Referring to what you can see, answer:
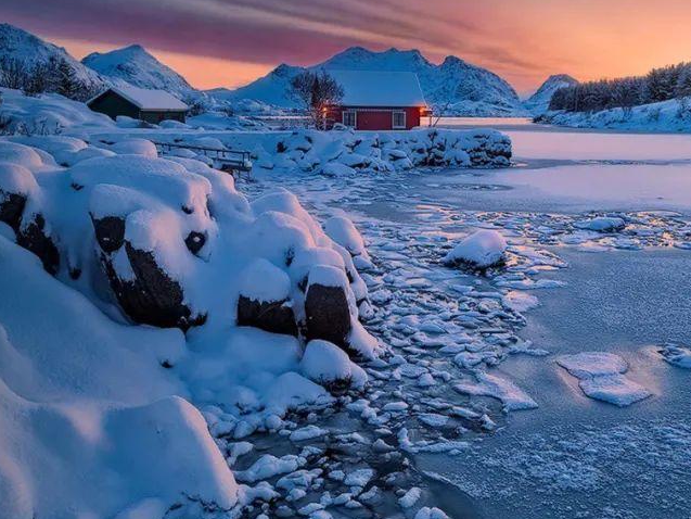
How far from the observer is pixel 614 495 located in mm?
3839

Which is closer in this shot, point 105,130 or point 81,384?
point 81,384

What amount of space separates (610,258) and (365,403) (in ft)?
22.9

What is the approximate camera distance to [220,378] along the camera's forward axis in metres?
5.58

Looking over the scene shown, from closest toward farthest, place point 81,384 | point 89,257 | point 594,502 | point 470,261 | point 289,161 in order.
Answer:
point 594,502
point 81,384
point 89,257
point 470,261
point 289,161

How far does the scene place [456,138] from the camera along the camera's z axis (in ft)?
97.5

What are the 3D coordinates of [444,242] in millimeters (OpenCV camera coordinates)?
(2134, -363, 11853)

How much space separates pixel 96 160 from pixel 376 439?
4711mm

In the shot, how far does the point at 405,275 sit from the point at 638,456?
5.56 metres

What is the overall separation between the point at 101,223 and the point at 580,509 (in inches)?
197

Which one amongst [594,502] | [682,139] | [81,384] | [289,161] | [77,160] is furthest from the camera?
[682,139]

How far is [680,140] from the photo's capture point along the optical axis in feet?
169

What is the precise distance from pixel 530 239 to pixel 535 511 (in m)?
8.98

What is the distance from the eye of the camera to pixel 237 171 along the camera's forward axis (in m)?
23.9

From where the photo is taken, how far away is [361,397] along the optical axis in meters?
5.47

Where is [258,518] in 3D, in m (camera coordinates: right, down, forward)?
(-0.55, 1.70, 3.83)

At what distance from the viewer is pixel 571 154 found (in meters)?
36.5

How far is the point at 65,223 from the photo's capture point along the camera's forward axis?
630 cm

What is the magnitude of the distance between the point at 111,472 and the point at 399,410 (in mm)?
2379

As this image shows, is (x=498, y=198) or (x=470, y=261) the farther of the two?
(x=498, y=198)

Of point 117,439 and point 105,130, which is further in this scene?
point 105,130

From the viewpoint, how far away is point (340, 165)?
25507 mm

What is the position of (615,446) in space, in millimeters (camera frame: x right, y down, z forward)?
(2203, 1523, 4397)
